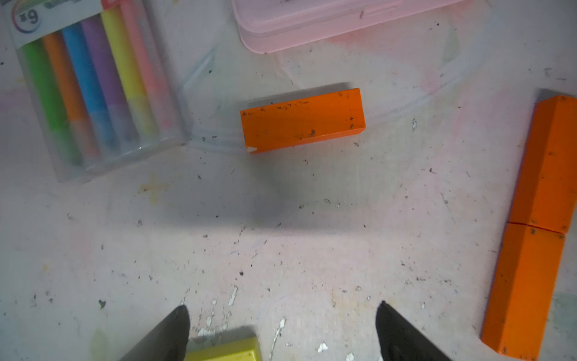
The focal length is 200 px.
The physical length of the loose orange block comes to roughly 8.9 centimeters.
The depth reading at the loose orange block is 14.9 centimeters.
